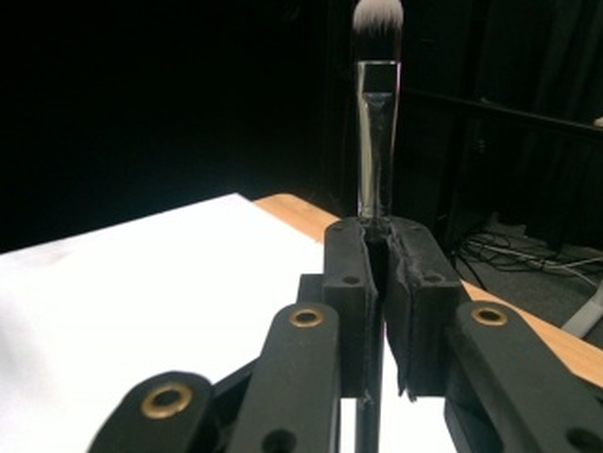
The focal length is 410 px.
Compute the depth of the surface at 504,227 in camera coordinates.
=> 204 cm, roughly.
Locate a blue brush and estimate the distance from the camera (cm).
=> The camera can't see the blue brush from here.
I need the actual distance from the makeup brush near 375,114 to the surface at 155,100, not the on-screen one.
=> Looks like 113 cm.
